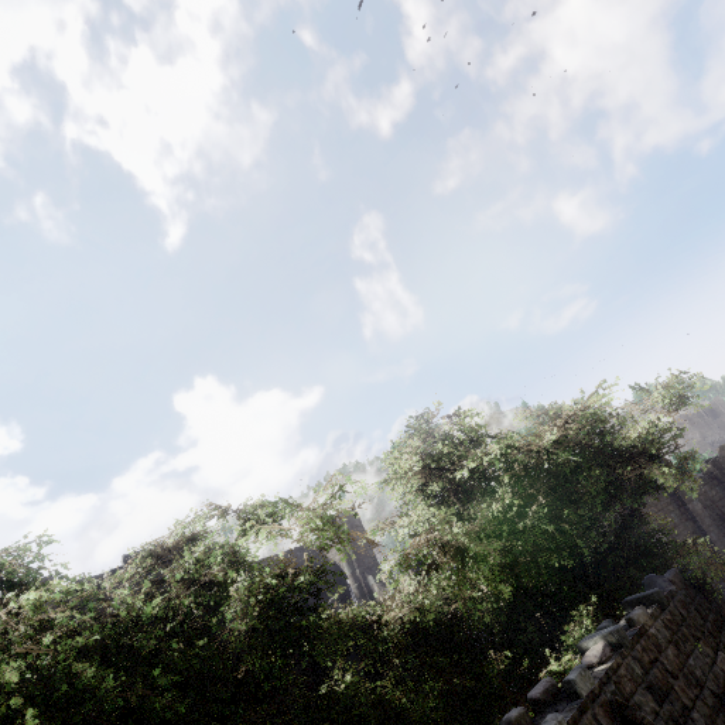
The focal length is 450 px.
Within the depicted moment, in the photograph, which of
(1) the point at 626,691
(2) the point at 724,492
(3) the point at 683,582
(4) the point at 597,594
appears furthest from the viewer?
(2) the point at 724,492

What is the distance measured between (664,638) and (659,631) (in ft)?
0.49

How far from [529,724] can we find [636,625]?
379cm

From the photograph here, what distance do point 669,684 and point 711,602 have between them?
4.42 metres

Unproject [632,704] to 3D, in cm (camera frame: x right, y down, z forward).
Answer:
(423, 537, 707)

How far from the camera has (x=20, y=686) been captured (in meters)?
5.71

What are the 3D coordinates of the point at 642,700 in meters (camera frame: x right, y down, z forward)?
(4.51, 5.46, 7.28)

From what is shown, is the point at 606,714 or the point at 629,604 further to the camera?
the point at 629,604

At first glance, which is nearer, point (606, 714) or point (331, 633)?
point (606, 714)

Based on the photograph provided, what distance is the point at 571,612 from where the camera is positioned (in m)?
10.6

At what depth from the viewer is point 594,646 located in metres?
7.95

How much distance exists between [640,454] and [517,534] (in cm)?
385

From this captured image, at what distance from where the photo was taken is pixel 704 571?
11.4 metres

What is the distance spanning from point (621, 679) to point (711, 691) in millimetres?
3170

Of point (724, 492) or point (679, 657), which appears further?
point (724, 492)

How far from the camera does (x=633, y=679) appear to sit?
7.49 metres

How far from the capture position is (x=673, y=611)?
9.72m

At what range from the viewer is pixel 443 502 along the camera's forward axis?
13189mm

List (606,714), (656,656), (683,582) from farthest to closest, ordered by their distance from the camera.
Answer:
1. (683,582)
2. (656,656)
3. (606,714)

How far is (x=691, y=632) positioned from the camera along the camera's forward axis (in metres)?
9.61

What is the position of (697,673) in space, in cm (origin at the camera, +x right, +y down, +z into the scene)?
(655, 609, 879)

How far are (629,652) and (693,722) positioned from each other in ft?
4.87

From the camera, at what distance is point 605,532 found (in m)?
13.4
